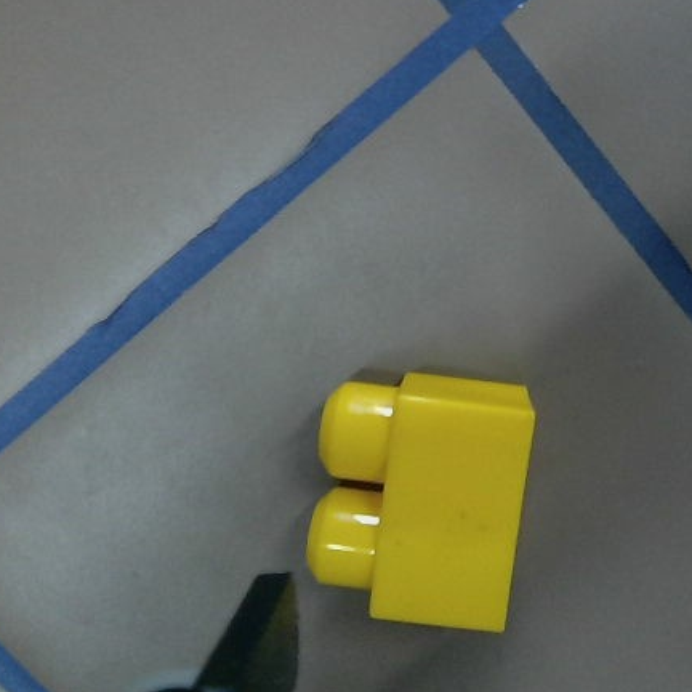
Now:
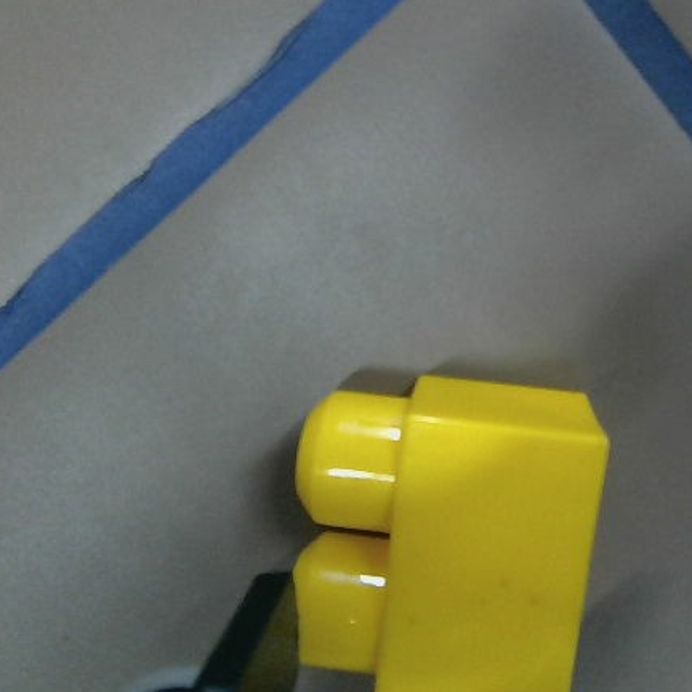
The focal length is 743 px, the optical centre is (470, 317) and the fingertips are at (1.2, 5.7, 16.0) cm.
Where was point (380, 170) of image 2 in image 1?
[381, 225]
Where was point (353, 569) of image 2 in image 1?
[356, 511]
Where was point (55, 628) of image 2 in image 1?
[127, 567]
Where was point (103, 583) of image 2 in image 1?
[166, 531]
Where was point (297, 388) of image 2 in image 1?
[317, 382]
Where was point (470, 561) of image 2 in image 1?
[439, 500]
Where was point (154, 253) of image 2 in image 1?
[217, 282]
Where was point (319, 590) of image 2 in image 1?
[331, 527]
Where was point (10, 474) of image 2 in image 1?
[101, 446]
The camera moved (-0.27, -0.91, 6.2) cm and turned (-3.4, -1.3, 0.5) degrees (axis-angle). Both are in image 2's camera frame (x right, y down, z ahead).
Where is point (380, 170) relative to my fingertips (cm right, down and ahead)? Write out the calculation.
In image 1: (381, 225)
Lens distortion: small
With the camera's turn undone = (381, 225) rotated by (3.4, 1.3, -0.5) degrees = (396, 181)
Disparity in x = 396 - 380 = 16 px
Pixels from centre = 396 - 470 = -74 px
Depth = (focal length · move right - pixels from centre · move ahead) / disparity = (743 · (-0.27) - (-74) · 6.2) / 16 = (-200.61 - (-458.8)) / 16 = 258.19 / 16 = 16.1 cm
Right of the camera = (x - centre x) · depth / focal length = (380 - 470) · 16.1 / 743 = -2.0 cm
Down from the camera = (y - centre y) · depth / focal length = (170 - 317) · 16.1 / 743 = -3.2 cm
From the fingertips = (right, down, depth) - fingertips = (-2.0, -3.2, 16.1) - (1.2, 5.7, 16.0) = (-3.2, -8.9, 0.1) cm
Between the fingers? no
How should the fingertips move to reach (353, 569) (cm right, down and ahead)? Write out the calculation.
In image 1: (356, 511)
Lens distortion: small
With the camera's turn undone = (356, 511) rotated by (3.4, 1.3, -0.5) degrees = (376, 465)
Disparity in y = 465 - 569 = -104 px
Pixels from centre = 465 - 317 = 148 px
Depth = (focal length · move down - pixels from centre · move ahead) / disparity = (743 · (-0.91) - 148 · 6.2) / (-104) = (-676.13 - 917.6) / (-104) = -1593.73 / (-104) = 15.3 cm
Right of the camera = (x - centre x) · depth / focal length = (353 - 470) · 15.3 / 743 = -2.4 cm
Down from the camera = (y - centre y) · depth / focal length = (569 - 317) · 15.3 / 743 = 5.2 cm
From the fingertips = (right, down, depth) - fingertips = (-2.4, 5.2, 15.3) - (1.2, 5.7, 16.0) = (-3.6, -0.5, -0.7) cm
Between the fingers? maybe
